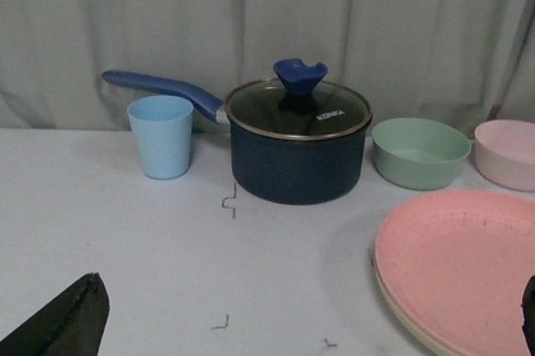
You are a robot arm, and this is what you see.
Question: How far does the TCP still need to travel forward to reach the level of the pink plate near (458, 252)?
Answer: 31.7 cm.

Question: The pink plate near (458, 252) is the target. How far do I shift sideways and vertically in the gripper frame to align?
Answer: 18.9 cm to the right; 25.0 cm down.

